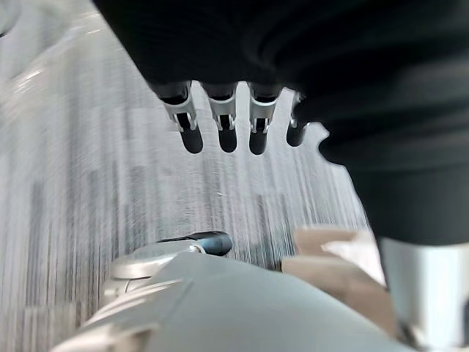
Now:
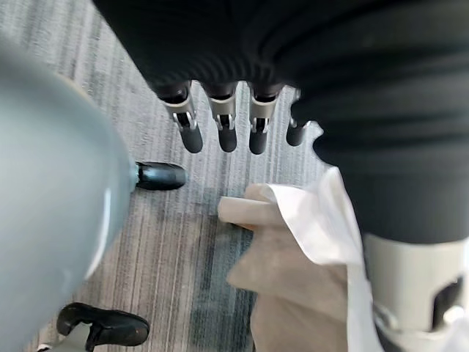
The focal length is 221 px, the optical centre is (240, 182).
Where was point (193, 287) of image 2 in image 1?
out of view
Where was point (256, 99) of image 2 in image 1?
on the gripper
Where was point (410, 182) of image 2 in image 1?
on the gripper
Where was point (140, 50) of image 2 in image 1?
on the gripper
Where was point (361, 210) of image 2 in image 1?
on the gripper
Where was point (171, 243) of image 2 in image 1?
hidden
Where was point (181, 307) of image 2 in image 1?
out of view
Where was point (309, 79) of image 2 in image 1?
on the gripper
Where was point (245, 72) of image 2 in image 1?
on the gripper
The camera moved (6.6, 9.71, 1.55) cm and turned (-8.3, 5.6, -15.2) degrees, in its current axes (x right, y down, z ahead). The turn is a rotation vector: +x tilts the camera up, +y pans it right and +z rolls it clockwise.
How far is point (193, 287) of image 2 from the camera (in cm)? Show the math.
Same point in image 1: out of view, so can't triangulate
Estimated depth: about 60.1 cm
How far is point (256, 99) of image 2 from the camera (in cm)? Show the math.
Same point in image 1: it moves with the camera, so can't triangulate
Estimated depth: about 13.6 cm
